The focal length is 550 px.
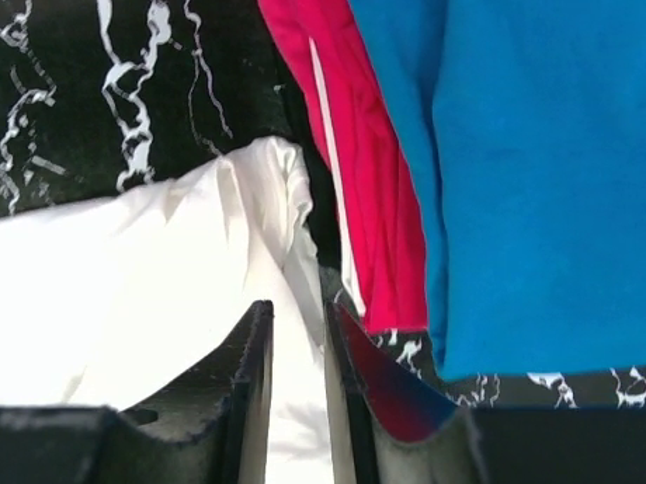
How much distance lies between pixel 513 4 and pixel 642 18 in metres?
0.050

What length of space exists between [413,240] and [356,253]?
0.043 metres

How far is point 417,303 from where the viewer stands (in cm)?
25.9

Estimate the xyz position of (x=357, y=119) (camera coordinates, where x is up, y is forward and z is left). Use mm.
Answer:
(54, 246, -15)

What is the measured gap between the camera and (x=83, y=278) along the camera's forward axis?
0.969 ft

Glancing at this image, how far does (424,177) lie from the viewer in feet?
0.695

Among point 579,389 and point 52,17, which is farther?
point 579,389

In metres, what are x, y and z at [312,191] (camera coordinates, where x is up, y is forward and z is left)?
(0.029, 0.312, 0.006)

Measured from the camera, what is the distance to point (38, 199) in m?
0.295

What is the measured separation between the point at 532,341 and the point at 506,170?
0.235 ft

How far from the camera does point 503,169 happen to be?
20.5cm

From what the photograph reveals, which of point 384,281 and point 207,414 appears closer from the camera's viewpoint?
point 207,414

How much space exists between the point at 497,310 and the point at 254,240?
0.465ft

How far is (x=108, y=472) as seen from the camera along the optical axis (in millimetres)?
43

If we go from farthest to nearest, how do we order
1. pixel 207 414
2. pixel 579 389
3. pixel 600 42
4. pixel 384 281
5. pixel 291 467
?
pixel 579 389 > pixel 291 467 > pixel 384 281 > pixel 600 42 > pixel 207 414

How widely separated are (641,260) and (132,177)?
24.7cm

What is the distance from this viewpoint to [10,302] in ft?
0.966

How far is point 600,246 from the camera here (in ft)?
0.687

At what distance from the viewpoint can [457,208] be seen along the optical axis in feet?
0.677

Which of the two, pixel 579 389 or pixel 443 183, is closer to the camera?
pixel 443 183

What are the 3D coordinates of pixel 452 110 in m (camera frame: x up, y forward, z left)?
(0.048, 0.200, -0.047)

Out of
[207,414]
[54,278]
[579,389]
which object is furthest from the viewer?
[579,389]

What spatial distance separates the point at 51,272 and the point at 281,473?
0.582 ft
